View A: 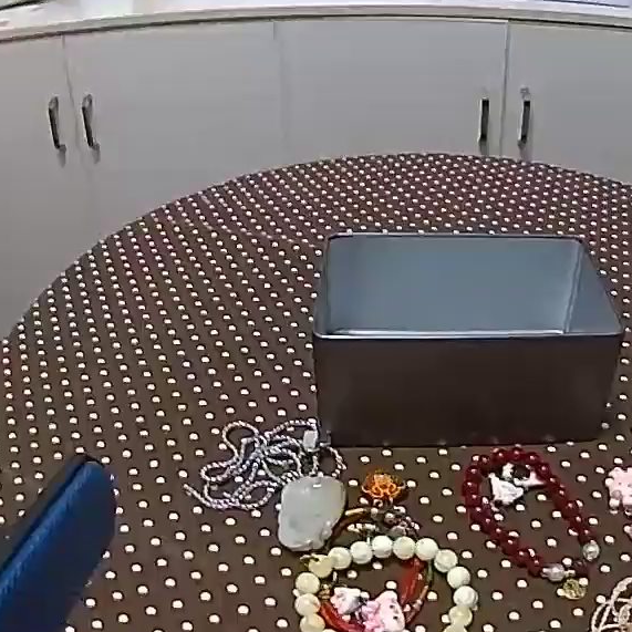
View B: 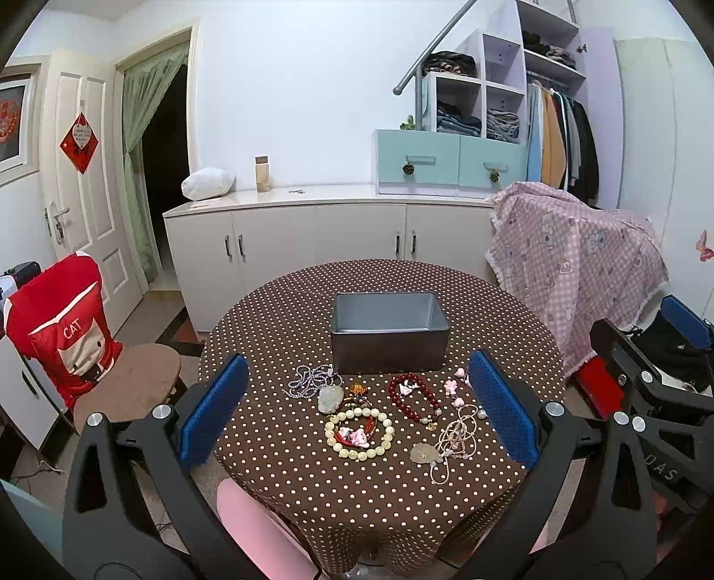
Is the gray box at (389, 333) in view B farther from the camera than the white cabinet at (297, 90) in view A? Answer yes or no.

No.

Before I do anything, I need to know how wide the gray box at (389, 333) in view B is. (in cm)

13.8

